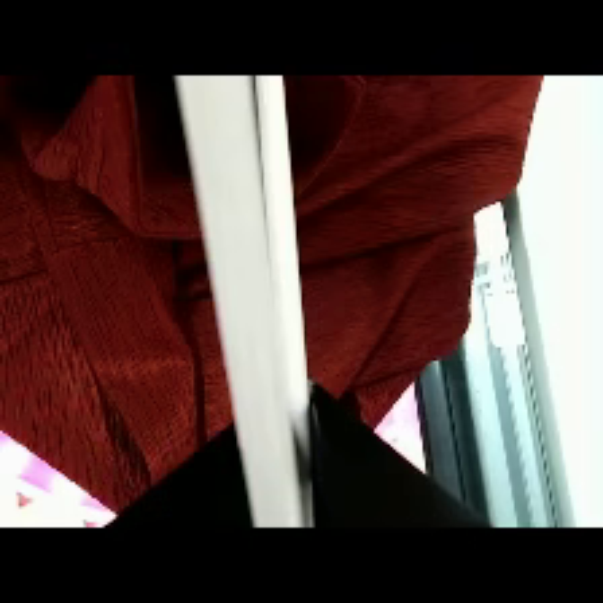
<question>What's the camera's distance to point (480, 232)? Give it in centimetres. Roughly is fine.</question>
<answer>35 centimeters</answer>
<question>Guess how far point (302, 251) is from the lens. Give it in centimetres. Roughly is fine.</question>
<answer>31 centimeters</answer>
<question>Next: point (440, 364) or point (39, 397), which is closer to the camera?</question>
<answer>point (39, 397)</answer>
